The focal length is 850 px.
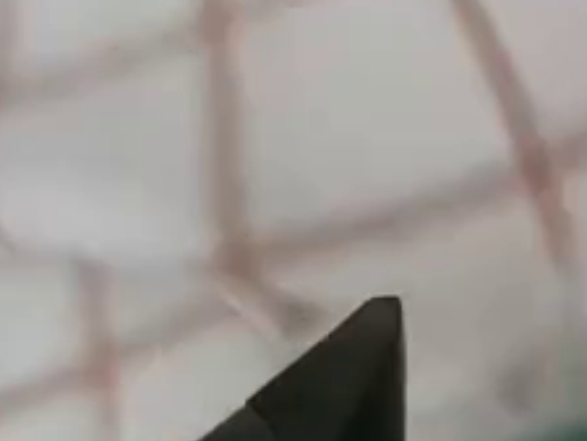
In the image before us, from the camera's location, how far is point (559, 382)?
151mm

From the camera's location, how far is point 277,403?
7.7 cm

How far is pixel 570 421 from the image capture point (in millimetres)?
149

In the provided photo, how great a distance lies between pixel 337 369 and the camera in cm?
8.4

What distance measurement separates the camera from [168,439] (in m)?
0.184

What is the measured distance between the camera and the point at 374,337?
0.303 feet
